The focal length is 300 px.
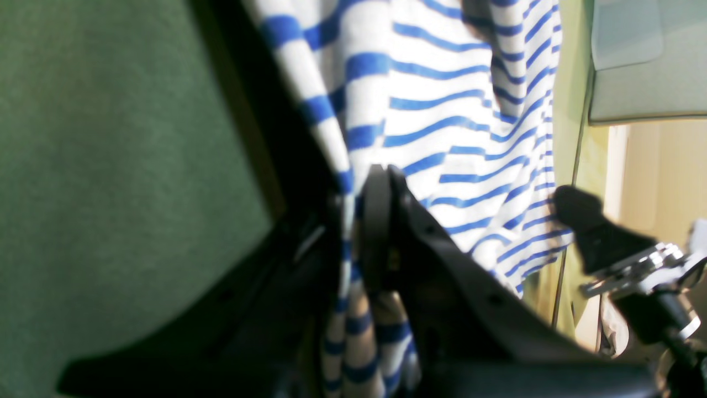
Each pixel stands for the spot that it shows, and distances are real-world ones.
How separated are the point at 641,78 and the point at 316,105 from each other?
2.056ft

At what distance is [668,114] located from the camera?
0.447m

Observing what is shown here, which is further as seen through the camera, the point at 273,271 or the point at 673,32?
the point at 673,32

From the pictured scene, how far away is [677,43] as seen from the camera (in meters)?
0.456

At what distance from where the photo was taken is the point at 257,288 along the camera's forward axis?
0.064m

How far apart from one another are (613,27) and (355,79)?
653 mm

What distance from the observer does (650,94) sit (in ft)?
1.518

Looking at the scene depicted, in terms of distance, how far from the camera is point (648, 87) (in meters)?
0.466

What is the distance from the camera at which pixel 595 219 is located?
29.9 centimetres

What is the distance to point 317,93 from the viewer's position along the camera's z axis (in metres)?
0.091

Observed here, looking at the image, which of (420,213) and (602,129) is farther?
(602,129)

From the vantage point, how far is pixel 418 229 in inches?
3.33

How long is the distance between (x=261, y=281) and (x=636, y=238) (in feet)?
1.145

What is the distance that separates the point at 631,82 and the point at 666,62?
0.049 m

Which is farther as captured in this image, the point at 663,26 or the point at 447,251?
the point at 663,26

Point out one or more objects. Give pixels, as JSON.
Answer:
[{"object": "t-shirt", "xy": [442, 110]}]

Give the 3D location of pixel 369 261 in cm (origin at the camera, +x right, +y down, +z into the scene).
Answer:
(0.3, 2.0, 10.0)

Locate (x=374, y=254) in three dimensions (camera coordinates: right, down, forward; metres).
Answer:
(0.005, 0.017, 0.100)
